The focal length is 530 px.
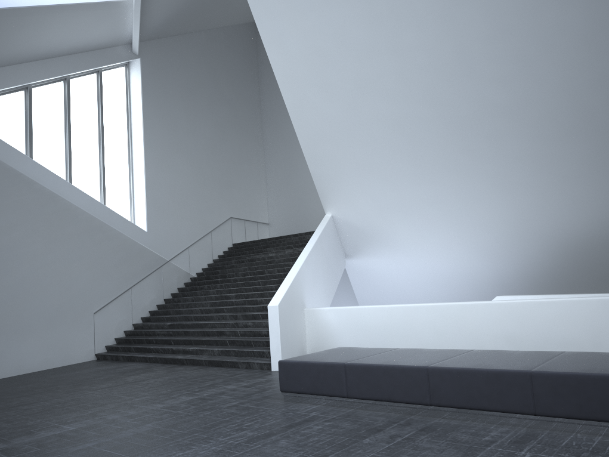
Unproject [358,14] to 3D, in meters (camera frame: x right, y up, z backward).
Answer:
(1.02, 4.01, -9.90)

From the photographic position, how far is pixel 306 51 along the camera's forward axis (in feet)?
37.2

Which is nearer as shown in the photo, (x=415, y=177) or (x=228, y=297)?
(x=415, y=177)

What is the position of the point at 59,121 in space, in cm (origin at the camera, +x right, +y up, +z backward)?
(-698, 306, -1509)

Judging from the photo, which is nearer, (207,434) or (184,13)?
(207,434)

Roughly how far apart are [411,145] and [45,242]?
30.9ft

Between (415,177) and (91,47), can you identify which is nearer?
(415,177)

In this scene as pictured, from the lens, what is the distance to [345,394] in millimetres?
6729

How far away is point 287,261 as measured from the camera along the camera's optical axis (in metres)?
17.0

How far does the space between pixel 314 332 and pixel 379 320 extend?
5.77 ft

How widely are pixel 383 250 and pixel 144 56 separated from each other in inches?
406

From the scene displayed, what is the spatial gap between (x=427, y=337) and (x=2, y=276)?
9.67m

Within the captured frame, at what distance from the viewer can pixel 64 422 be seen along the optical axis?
7.06 m

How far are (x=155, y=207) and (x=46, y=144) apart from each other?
402 cm

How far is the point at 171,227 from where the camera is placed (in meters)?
18.2

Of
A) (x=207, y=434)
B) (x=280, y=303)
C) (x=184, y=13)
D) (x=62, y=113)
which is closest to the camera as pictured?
(x=207, y=434)

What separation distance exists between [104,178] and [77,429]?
36.1 ft

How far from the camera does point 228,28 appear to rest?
2349cm

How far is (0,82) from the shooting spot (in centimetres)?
1280

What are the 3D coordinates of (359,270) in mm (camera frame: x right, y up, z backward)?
(1886, -1430, -17986)

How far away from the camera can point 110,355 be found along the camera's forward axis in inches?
553

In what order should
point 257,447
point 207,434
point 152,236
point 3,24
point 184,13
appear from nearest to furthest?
point 257,447 < point 207,434 < point 3,24 < point 152,236 < point 184,13

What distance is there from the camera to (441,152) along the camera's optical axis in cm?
1161
